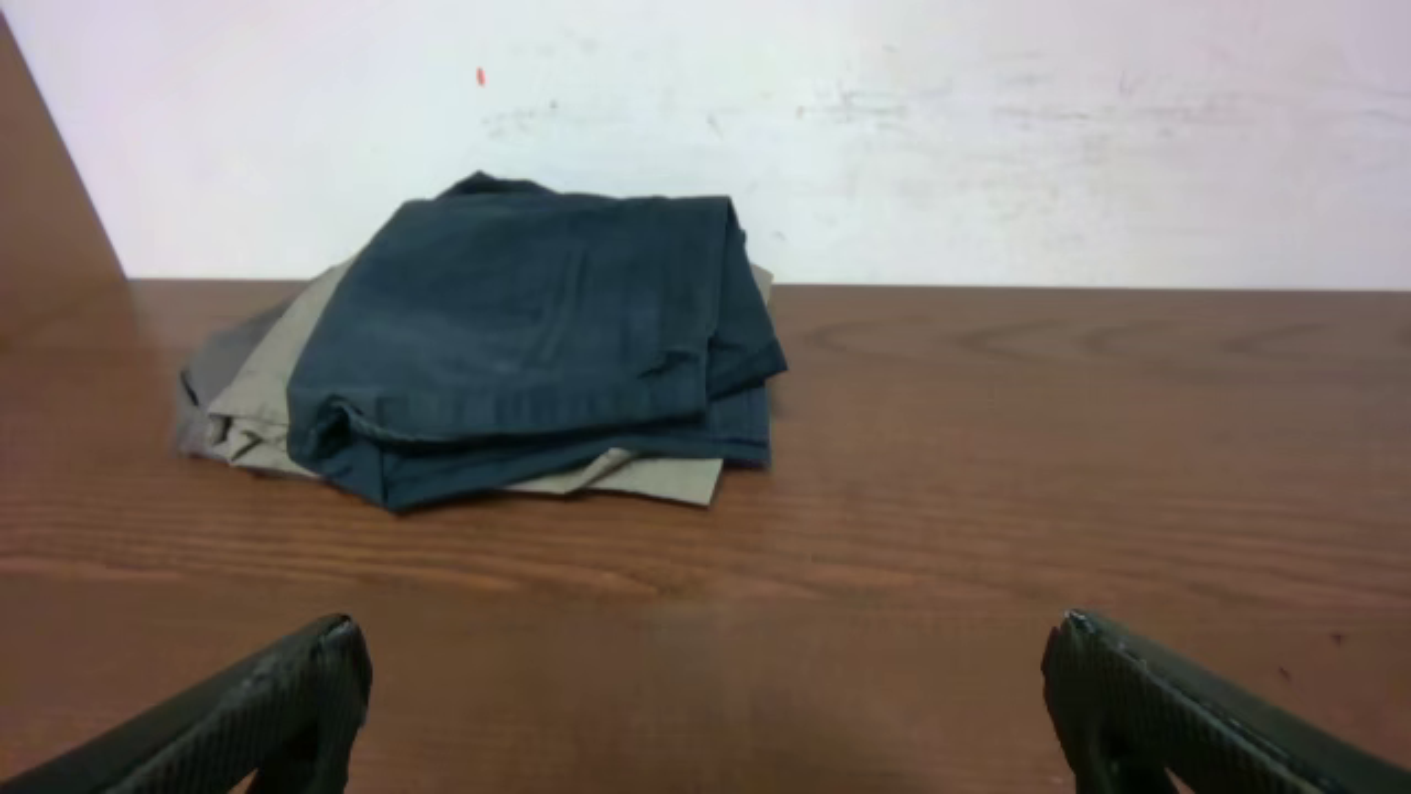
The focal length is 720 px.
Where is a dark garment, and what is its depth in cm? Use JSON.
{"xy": [545, 329], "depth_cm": 39.3}
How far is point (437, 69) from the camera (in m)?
0.54
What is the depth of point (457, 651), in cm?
29.2
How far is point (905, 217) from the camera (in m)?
0.58
